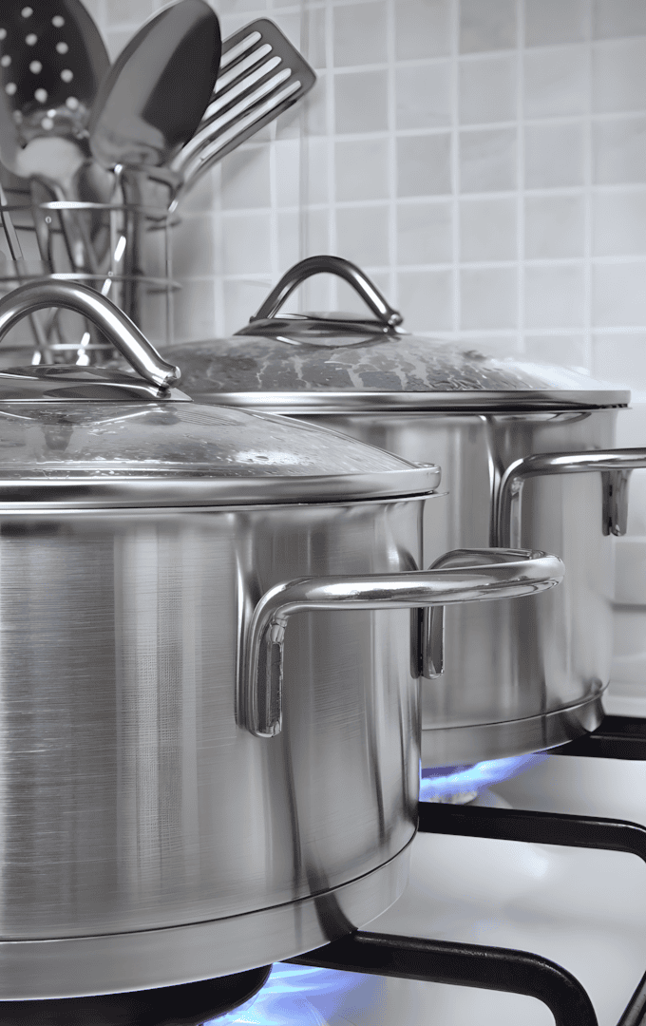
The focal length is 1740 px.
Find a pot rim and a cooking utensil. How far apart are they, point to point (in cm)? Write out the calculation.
Pot rim: at (418, 401), depth ≈ 79.1 cm
Cooking utensil: at (244, 97), depth ≈ 111.0 cm
Gap in the image plane ≈ 23.5 cm
Depth gap = 111.0 − 79.1 = 31.9 cm
Total distance = √(gap in the image plane² + depth gap²) = √(23.5² + 31.9²) = 39.6 cm
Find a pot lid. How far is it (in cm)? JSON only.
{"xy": [367, 363], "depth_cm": 82.1}
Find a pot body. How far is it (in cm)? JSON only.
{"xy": [528, 637], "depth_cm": 83.2}
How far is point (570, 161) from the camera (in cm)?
104.7
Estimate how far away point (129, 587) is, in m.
0.593
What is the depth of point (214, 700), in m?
0.608
